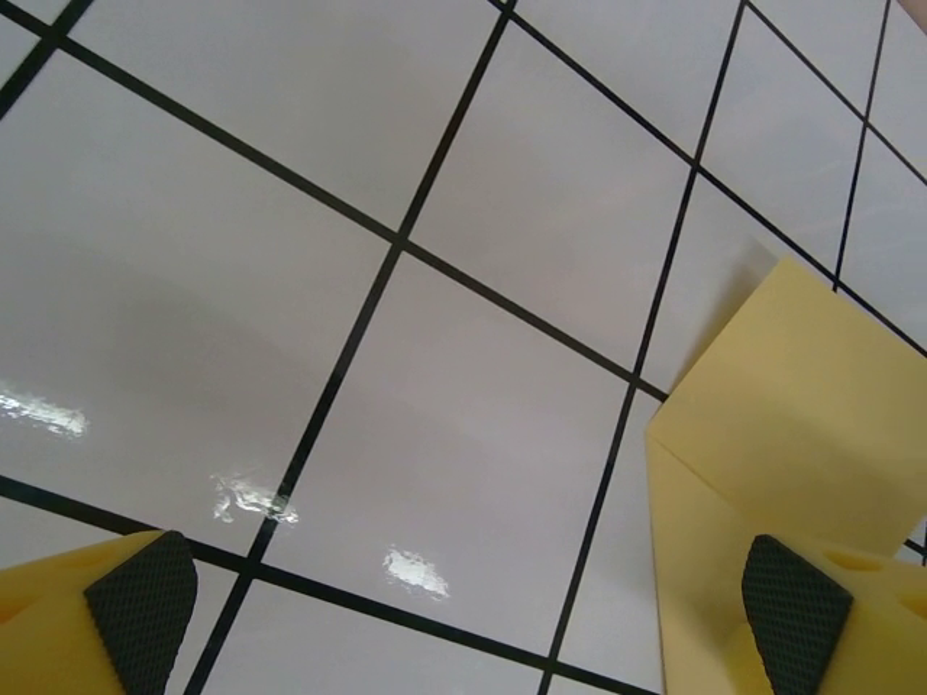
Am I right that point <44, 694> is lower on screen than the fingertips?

yes

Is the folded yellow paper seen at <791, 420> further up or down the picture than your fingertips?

up

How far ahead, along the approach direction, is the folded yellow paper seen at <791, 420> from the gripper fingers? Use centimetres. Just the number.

12.8

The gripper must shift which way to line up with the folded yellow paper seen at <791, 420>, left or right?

right

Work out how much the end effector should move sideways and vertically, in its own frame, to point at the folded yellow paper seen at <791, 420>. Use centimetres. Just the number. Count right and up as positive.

13.4, -5.7

